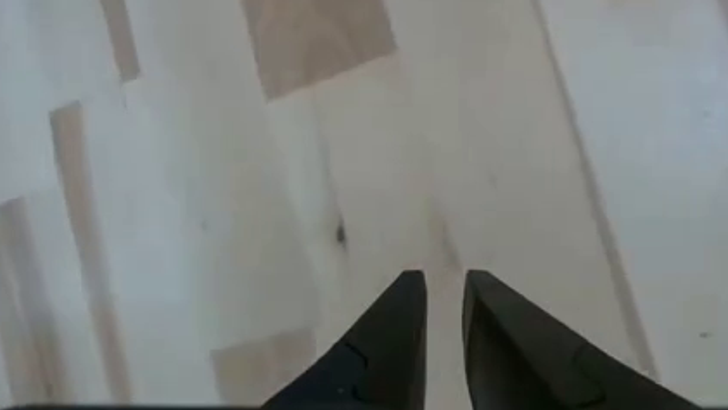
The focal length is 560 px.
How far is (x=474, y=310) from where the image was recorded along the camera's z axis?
0.091 meters

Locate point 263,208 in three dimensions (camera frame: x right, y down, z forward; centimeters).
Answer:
(-3.3, 0.1, 18.8)

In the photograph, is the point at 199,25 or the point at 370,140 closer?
the point at 370,140

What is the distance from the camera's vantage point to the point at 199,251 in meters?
0.195

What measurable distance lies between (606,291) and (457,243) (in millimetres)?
44

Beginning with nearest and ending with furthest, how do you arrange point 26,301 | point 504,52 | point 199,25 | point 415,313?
1. point 415,313
2. point 504,52
3. point 199,25
4. point 26,301

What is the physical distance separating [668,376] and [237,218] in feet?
0.454

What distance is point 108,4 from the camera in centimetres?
20.9

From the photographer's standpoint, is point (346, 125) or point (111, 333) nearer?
point (346, 125)

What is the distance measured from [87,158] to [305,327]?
10.5cm

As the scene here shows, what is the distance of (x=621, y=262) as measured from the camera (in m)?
0.152

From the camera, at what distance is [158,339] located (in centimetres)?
20.0

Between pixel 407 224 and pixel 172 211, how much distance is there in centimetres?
8.5

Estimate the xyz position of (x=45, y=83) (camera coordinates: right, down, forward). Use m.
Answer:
(-0.121, -0.046, 0.218)

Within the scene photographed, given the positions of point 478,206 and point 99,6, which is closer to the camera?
point 478,206

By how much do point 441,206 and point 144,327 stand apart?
0.115 metres

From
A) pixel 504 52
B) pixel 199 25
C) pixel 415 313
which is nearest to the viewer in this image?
pixel 415 313

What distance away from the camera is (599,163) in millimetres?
154

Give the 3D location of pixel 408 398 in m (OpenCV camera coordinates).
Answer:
(0.006, 0.023, 0.068)

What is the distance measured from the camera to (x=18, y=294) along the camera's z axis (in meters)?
0.221

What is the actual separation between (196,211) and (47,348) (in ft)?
0.270

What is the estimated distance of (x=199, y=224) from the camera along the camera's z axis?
19.5 centimetres

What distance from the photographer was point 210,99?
0.639 feet
